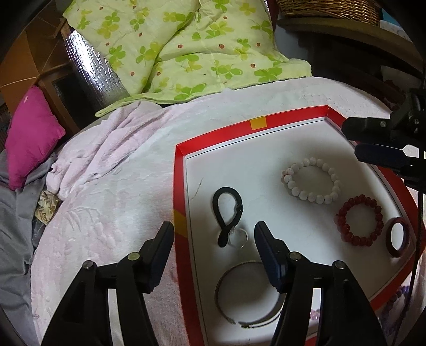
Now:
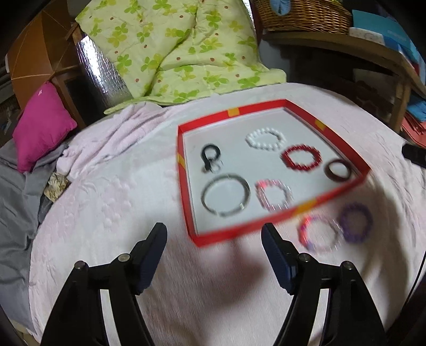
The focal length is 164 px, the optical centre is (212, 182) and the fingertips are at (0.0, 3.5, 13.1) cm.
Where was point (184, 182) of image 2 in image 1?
[186, 269]
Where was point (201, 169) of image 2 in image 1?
[214, 239]
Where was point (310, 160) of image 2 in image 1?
[370, 224]
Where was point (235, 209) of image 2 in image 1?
[262, 319]
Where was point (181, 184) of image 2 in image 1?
[181, 270]
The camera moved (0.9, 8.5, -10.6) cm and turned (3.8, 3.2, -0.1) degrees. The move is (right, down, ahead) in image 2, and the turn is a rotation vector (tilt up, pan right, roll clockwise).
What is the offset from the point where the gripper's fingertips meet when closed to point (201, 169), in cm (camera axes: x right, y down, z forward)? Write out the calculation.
Same point in image 1: (214, 239)
Lens distortion: small
Without the rotation = (214, 239) rotated by (-3.8, -3.2, 0.1) degrees = (205, 252)
Disparity in y = 252 − 169 = 83 px
Pixels from centre = 252 − 182 = 70 px
Depth = (focal length × move down − pixels from centre × move ahead) / disparity = (164 × 8.5 − 70 × (-10.6)) / 83 = (1394 − (-742)) / 83 = 2136 / 83 = 25.7 cm
Right of the camera = (x − centre x) × depth / focal length = (201 − 212) × 25.7 / 164 = -1.7 cm
Down from the camera = (y − centre y) × depth / focal length = (169 − 182) × 25.7 / 164 = -2.0 cm
From the fingertips = (right, down, depth) − fingertips = (-1.7, -2.0, 25.7) − (0.0, 3.5, 13.1) = (-1.7, -5.5, 12.6) cm
Between the fingers? no
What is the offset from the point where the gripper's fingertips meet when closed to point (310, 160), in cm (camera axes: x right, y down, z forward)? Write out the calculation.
Same point in image 1: (370, 224)
Lens distortion: too large to triangulate
Estimated depth ≈ 22.1 cm
Right of the camera ≈ 15.2 cm
Down from the camera ≈ -3.5 cm
From the fingertips = (right, down, depth) − fingertips = (15.2, -3.5, 22.1) − (0.0, 3.5, 13.1) = (15.2, -7.0, 9.0) cm
Between the fingers? no
